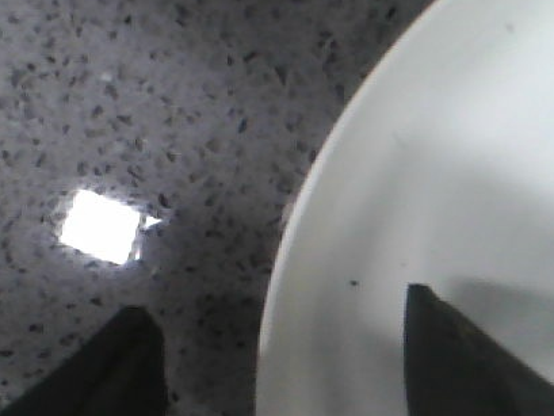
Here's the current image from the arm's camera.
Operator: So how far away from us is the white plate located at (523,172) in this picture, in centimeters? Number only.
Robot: 12.5
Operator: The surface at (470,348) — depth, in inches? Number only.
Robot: 3.8
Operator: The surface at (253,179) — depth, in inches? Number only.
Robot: 5.1
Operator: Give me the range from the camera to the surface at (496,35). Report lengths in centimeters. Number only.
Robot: 11.7
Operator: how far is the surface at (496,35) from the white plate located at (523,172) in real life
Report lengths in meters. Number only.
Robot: 0.026
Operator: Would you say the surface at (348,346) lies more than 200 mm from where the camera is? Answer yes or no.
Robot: No
